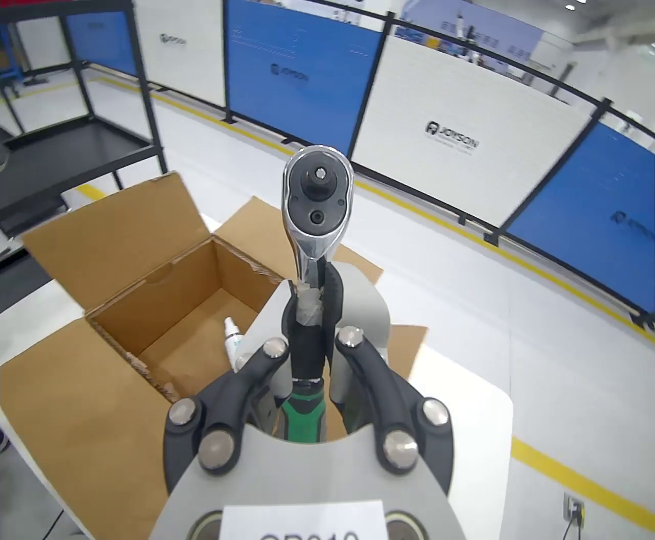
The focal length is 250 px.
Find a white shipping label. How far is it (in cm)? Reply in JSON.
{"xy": [335, 520], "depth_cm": 4.7}
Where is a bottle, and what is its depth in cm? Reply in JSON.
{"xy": [233, 334], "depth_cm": 46.8}
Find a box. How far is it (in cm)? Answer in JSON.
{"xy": [87, 398], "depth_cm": 25.5}
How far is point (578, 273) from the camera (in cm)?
199.8
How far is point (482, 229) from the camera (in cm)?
222.4
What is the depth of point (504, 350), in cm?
138.9
